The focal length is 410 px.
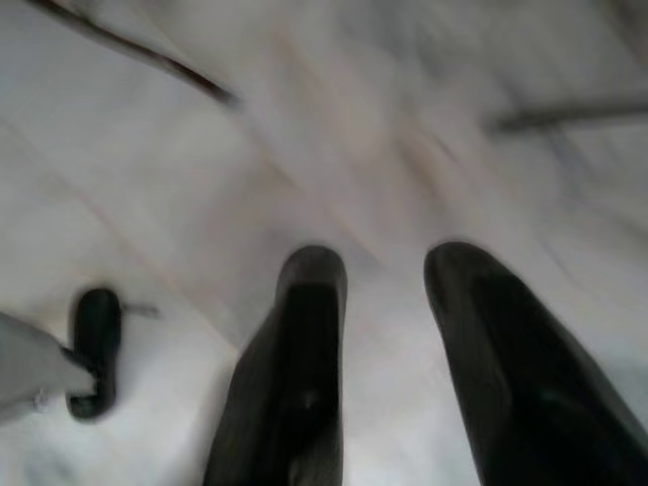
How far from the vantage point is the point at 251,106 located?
2.277ft

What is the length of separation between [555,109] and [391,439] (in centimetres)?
69.4

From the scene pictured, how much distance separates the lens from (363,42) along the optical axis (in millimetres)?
777

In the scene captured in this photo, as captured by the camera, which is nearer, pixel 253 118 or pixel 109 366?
pixel 109 366

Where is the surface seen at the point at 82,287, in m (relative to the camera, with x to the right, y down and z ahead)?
(-0.361, 0.071, 0.604)

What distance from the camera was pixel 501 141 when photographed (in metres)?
0.80

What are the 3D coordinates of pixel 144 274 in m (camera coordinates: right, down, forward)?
(-0.274, 0.054, 0.617)

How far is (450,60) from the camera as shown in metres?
0.80

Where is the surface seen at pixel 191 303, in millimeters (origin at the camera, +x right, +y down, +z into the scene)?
(-202, 97, 618)

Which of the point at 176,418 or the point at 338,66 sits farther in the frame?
the point at 338,66

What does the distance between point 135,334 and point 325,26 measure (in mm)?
633

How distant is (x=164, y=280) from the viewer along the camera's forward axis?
619 mm

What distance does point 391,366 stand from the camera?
2.143 ft

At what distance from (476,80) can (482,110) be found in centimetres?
6.2

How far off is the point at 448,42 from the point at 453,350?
85.2cm

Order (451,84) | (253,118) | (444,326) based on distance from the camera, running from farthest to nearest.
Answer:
(451,84) > (253,118) > (444,326)

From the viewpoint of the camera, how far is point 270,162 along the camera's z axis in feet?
2.20

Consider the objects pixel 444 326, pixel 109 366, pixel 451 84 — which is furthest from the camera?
pixel 451 84

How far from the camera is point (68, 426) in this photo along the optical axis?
0.57 m

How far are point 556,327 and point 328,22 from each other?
2.704 feet

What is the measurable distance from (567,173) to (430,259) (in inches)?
33.51

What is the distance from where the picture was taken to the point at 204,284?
62.4 cm

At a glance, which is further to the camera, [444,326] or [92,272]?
[92,272]
